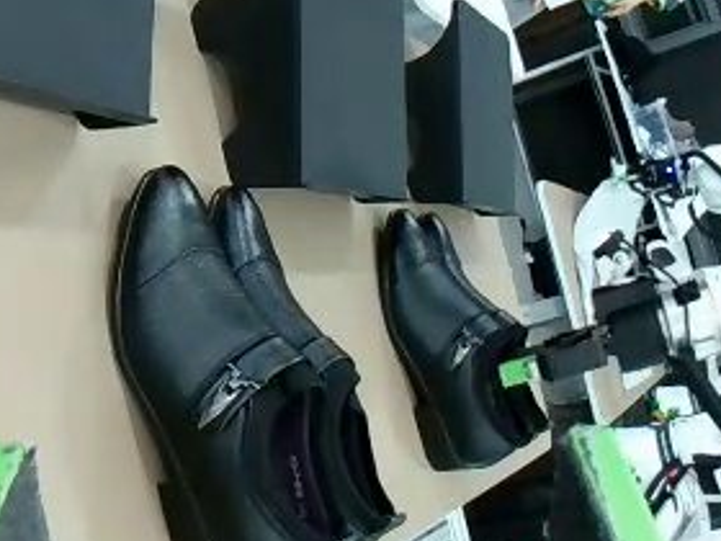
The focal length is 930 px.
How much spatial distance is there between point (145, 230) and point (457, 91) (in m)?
0.575

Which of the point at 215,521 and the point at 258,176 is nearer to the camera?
the point at 215,521

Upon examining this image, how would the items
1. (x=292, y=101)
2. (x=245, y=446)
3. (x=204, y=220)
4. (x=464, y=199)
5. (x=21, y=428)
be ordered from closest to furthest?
1. (x=21, y=428)
2. (x=245, y=446)
3. (x=204, y=220)
4. (x=292, y=101)
5. (x=464, y=199)

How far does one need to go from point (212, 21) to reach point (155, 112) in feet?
0.393

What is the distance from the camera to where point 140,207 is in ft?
1.886

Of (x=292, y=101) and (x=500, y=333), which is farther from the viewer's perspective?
(x=500, y=333)

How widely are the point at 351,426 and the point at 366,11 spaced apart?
15.03 inches

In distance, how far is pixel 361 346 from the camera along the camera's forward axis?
851 millimetres

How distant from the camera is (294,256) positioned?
78.4 centimetres

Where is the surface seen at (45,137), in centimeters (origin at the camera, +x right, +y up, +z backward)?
(-19.1, 7.9, -54.0)

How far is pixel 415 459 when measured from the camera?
88.7 centimetres

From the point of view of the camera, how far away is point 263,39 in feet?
2.342

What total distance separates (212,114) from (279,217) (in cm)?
10.7

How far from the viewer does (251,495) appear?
52.0 centimetres

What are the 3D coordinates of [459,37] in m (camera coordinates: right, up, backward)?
(0.117, 0.270, -1.061)

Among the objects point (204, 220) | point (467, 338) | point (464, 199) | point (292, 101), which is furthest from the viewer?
point (464, 199)

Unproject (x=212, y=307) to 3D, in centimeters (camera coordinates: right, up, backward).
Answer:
(-9.0, -2.3, -56.2)

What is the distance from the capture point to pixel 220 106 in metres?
0.738

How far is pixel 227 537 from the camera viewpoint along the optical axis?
529 millimetres

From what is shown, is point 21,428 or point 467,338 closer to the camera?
point 21,428

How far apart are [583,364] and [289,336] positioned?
1.329 feet

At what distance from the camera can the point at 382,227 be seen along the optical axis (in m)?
0.970
